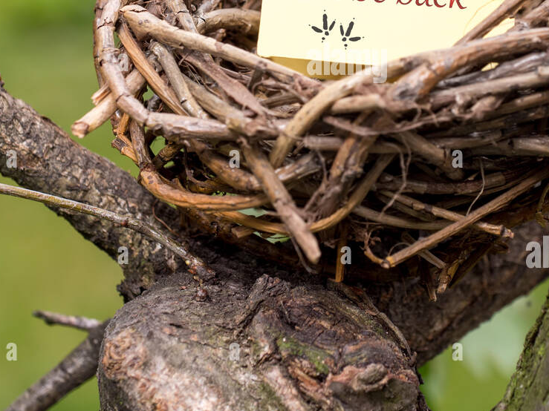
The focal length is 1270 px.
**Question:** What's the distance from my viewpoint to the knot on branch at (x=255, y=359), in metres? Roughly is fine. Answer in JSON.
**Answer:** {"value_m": 0.36}

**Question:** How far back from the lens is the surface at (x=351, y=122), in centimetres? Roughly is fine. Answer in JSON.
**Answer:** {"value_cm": 35}

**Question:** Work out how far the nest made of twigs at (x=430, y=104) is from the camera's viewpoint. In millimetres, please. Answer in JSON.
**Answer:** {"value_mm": 345}

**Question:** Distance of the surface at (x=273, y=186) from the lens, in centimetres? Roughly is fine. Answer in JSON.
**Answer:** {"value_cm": 35}

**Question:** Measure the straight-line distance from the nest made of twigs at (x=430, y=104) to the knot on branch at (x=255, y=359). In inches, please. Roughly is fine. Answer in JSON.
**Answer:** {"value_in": 3}

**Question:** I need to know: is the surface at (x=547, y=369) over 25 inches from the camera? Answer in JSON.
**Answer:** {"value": false}

